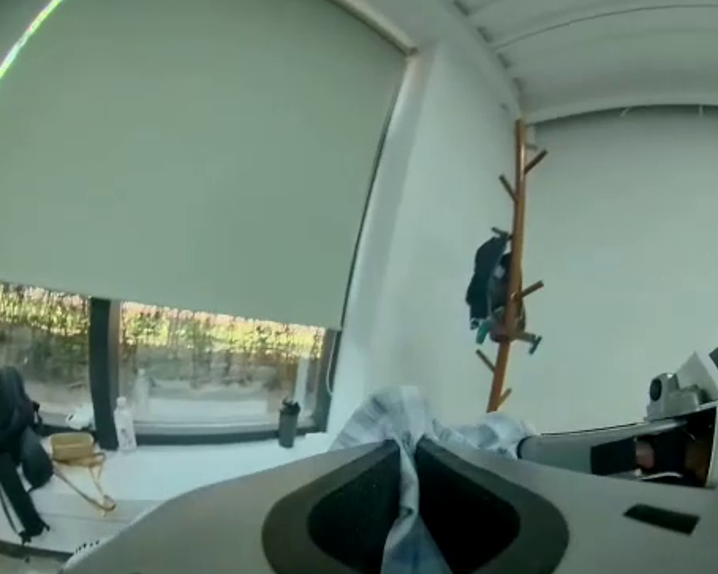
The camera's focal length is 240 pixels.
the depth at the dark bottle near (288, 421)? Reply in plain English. 34.8in or so.
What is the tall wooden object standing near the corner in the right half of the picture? It is a wooden coat rack.
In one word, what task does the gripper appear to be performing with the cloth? Grasping
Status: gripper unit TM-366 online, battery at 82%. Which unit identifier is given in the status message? The unit identifier given is TM-366.
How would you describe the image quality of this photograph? Slightly soft, with wide-angle distortion.
